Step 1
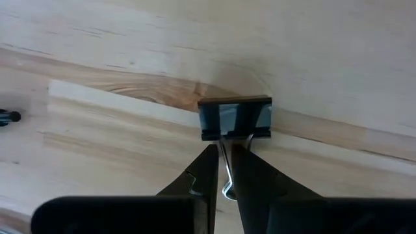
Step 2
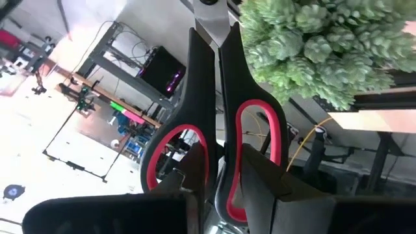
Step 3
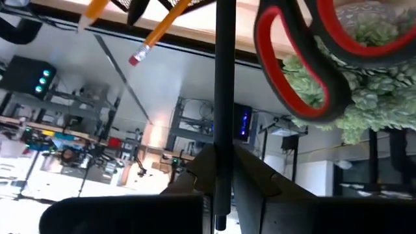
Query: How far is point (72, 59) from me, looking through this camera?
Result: 102.6 inches
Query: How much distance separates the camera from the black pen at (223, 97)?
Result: 3.8 inches
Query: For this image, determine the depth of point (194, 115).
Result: 124.4 inches
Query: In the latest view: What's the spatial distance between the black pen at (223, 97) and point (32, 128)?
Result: 149.8 inches
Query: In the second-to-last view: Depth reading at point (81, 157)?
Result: 143.5 inches
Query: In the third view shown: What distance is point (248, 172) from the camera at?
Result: 2.9 inches
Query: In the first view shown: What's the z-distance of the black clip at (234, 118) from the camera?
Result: 3.8 inches
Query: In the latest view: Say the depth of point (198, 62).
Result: 83.6 inches
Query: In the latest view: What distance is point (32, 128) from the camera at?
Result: 116.3 inches
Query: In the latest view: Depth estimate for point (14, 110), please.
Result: 122.8 inches
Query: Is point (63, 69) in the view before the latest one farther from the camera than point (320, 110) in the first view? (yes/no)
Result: Yes
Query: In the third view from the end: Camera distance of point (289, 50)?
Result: 4.0 inches
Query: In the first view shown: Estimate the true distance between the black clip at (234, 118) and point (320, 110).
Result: 1.7 inches
